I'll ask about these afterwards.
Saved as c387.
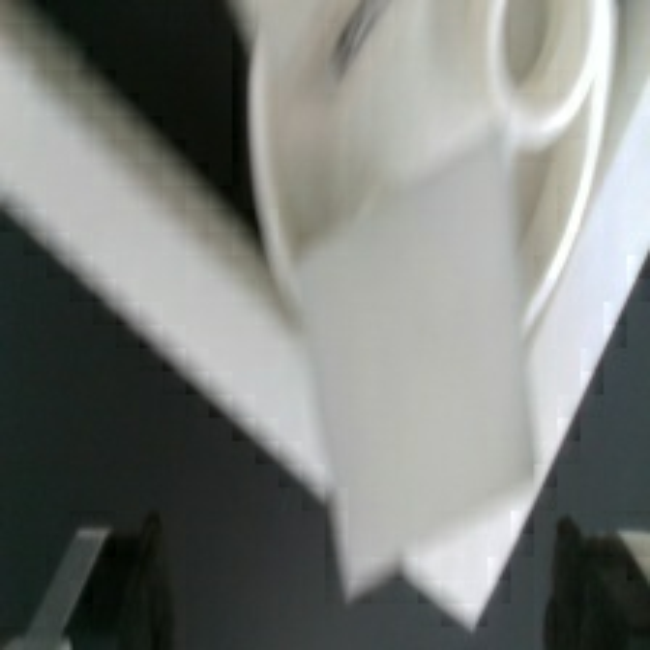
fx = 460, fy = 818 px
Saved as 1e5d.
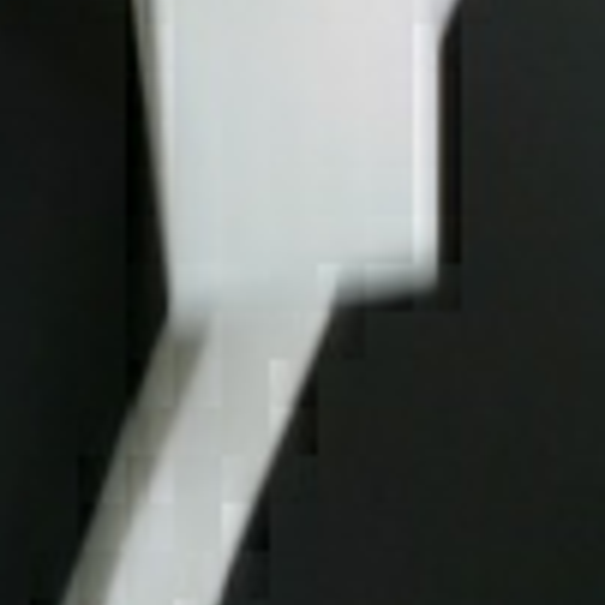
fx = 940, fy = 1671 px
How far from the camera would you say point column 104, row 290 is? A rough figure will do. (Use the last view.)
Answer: I'd estimate 215 mm.
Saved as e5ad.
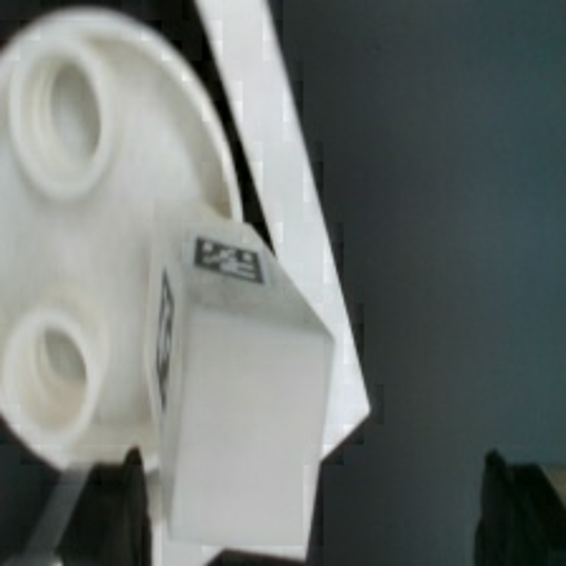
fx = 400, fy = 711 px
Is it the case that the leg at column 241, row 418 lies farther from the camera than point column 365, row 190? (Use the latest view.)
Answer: nope
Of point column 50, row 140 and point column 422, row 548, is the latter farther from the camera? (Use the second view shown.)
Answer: yep
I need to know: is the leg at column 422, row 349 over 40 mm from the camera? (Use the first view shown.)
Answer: yep
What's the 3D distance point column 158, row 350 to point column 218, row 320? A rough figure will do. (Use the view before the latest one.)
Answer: My estimate is 30 mm.
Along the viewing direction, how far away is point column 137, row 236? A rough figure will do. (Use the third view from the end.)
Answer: About 135 mm.
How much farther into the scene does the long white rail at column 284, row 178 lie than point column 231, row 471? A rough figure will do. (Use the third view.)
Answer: Close to 56 mm.
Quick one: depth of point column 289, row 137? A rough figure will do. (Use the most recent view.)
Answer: 148 mm.
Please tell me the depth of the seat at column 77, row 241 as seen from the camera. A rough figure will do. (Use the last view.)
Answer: I'd estimate 159 mm.
